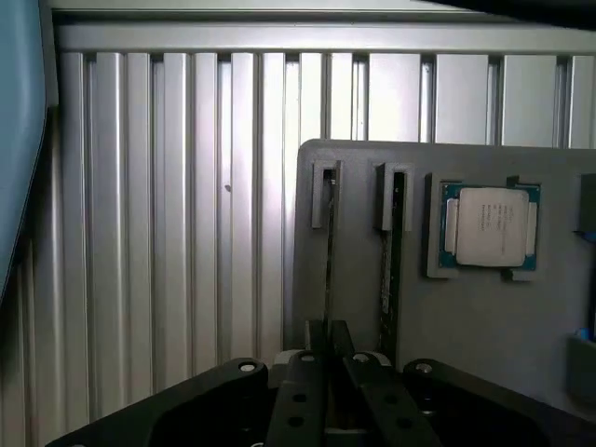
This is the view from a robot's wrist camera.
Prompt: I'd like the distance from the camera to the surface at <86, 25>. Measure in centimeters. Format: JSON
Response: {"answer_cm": 21.5}

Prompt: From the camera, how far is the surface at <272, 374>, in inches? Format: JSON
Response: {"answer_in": 4.3}

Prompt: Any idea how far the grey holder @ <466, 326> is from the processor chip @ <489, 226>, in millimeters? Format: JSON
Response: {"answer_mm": 61}

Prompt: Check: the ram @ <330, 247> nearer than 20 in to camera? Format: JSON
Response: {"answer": true}

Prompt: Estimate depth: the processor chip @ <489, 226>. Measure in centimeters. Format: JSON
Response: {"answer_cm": 19.7}

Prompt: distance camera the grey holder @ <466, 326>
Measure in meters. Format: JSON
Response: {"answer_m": 0.213}

